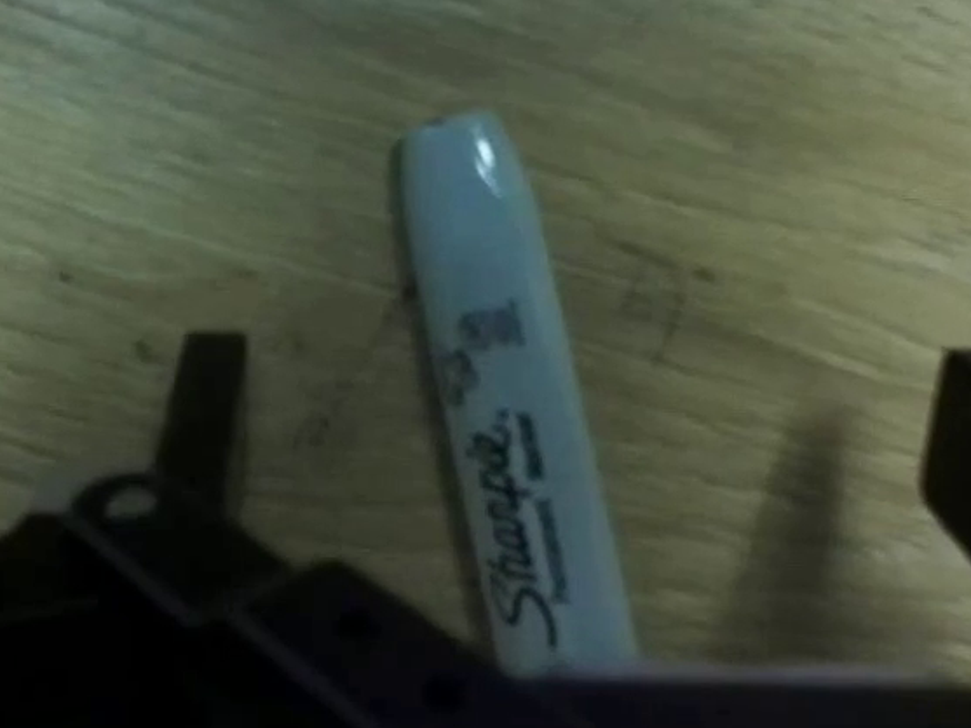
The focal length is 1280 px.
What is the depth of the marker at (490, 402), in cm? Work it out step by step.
Real span ≈ 2.0 cm
Opposite edges: (437, 414), (578, 383)
Span in the image = √((578 − 437)² + (414 − 383)²) = 144 px
Depth = focal length × real span ÷ span in the image = 1280 × 2.0 ÷ 144 = 17.8 cm
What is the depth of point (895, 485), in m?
0.198
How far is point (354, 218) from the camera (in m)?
0.188
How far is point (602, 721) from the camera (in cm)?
9.0
